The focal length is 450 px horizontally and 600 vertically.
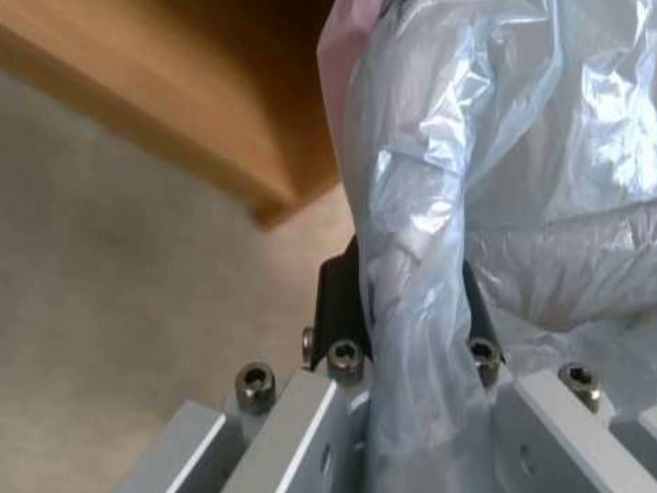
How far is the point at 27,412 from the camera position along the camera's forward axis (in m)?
0.339

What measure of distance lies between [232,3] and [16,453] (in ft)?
1.133

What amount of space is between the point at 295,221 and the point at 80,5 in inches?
10.79

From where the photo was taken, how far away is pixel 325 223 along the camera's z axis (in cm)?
57.9

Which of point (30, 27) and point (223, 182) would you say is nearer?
point (30, 27)

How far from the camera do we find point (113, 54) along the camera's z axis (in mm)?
362

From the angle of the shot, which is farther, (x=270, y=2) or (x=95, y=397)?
(x=270, y=2)

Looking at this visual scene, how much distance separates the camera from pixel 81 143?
0.400 metres

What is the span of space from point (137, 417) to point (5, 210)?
0.160 meters

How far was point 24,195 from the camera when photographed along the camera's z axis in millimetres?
365

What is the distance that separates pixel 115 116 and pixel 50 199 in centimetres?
7.4

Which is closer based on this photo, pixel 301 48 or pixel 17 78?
pixel 17 78

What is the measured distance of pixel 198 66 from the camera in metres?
0.413

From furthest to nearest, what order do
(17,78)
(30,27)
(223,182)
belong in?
(223,182), (17,78), (30,27)

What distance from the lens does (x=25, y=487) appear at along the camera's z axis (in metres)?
0.329

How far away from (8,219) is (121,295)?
0.306 feet

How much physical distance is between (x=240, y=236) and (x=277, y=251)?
0.161 feet

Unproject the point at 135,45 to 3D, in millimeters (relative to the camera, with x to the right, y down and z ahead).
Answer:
(-160, -125, 376)

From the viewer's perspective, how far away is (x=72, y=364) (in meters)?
0.364

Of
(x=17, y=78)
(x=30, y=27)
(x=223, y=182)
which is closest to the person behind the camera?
(x=30, y=27)

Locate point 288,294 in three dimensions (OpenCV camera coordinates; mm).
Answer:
(-45, 40, 517)

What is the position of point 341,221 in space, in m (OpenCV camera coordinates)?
(0.018, -0.026, 0.607)

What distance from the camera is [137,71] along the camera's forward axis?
0.372 m
